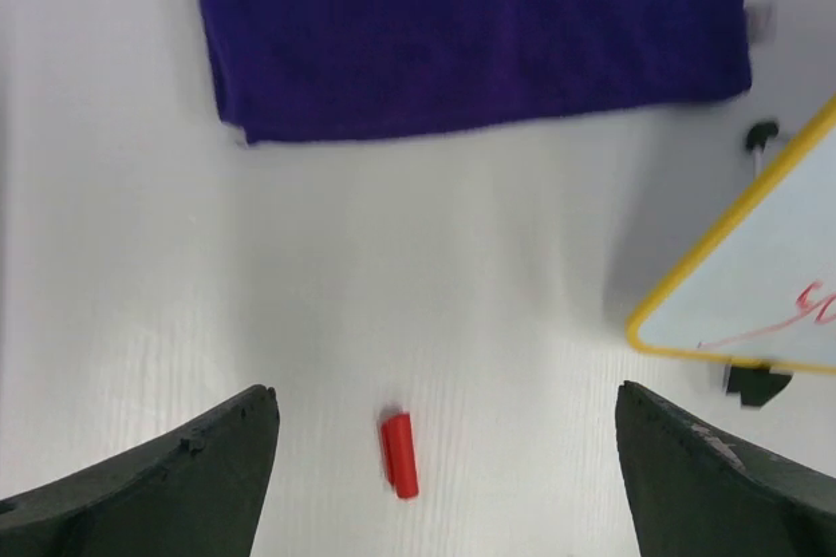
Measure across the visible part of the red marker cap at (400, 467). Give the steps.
Actual span ≈ 4.2 cm
Edge pixels: (394, 416), (405, 499)
Span in pixels = √((405 − 394)² + (499 − 416)²) = 84 px
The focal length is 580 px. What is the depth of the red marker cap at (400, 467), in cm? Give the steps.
Distance = focal length × actual span ÷ span in pixels = 580 × 4.2 ÷ 84 = 29.0 cm
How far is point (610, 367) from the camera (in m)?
0.325
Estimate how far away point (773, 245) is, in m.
0.240
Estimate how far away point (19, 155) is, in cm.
23.3
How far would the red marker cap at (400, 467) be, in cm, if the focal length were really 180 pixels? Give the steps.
Distance = focal length × actual span ÷ span in pixels = 180 × 4.2 ÷ 84 = 9.0 cm
